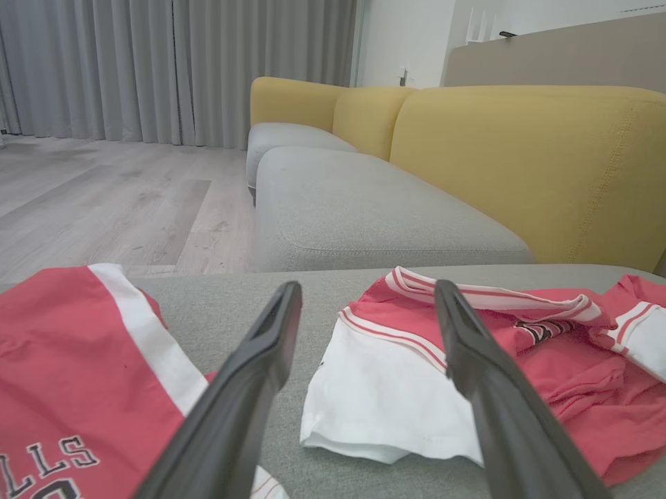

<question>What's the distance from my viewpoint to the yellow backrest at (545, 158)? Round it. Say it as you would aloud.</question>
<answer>seventy-two centimetres</answer>
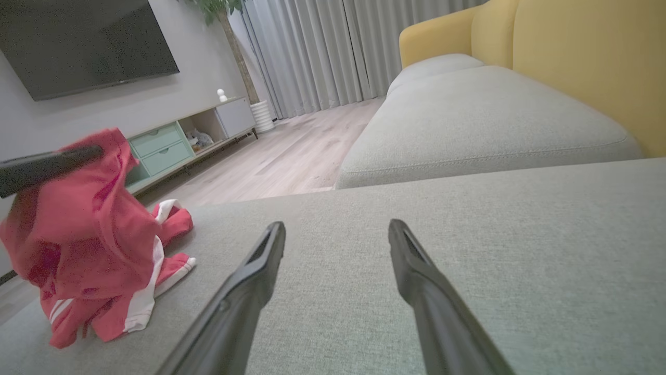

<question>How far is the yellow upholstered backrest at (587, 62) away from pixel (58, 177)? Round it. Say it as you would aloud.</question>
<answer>ninety-six centimetres</answer>
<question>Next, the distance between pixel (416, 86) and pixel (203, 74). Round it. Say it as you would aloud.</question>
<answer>two hundred fifty-six centimetres</answer>
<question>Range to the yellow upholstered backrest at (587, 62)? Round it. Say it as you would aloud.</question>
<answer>fifty-seven centimetres</answer>
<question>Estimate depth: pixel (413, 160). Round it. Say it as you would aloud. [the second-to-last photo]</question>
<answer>one hundred thirty-six centimetres</answer>
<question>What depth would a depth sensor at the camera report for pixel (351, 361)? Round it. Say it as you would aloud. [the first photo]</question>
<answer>twenty-four centimetres</answer>
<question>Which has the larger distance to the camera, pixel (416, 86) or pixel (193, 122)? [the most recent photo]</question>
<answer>pixel (193, 122)</answer>
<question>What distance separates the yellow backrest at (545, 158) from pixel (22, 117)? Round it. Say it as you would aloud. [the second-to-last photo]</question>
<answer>three hundred eighty-eight centimetres</answer>
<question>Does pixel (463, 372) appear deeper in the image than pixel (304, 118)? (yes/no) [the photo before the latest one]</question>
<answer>no</answer>
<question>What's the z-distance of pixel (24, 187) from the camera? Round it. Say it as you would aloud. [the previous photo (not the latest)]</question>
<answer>one hundred seventy-six centimetres</answer>
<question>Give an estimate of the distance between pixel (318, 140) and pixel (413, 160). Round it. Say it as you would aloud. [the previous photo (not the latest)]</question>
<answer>sixty-nine centimetres</answer>
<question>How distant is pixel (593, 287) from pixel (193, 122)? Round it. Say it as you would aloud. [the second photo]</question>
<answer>three hundred two centimetres</answer>
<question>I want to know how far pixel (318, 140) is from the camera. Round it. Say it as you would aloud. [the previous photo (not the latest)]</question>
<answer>one hundred eighty-six centimetres</answer>
